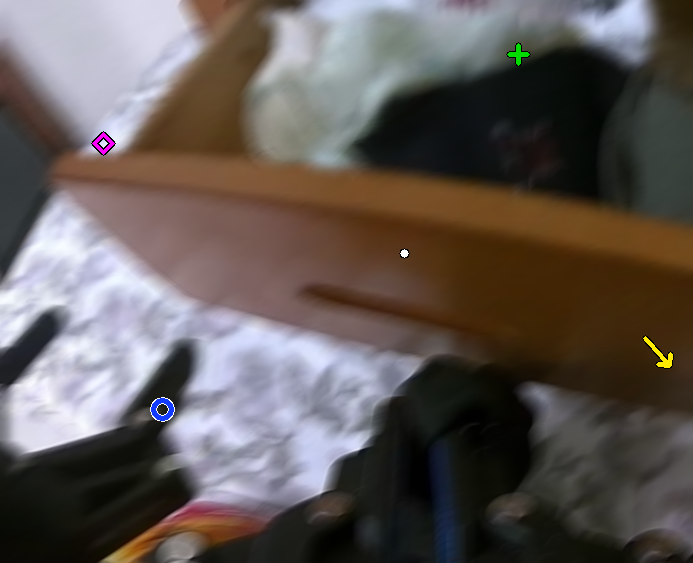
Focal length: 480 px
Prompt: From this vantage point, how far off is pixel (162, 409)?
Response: 0.183 m.

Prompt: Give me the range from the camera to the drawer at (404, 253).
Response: 0.160 m.

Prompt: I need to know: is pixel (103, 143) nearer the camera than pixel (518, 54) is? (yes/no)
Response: No.

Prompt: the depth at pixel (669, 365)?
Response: 0.162 m.

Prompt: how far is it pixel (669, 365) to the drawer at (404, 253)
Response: 0.121 m.

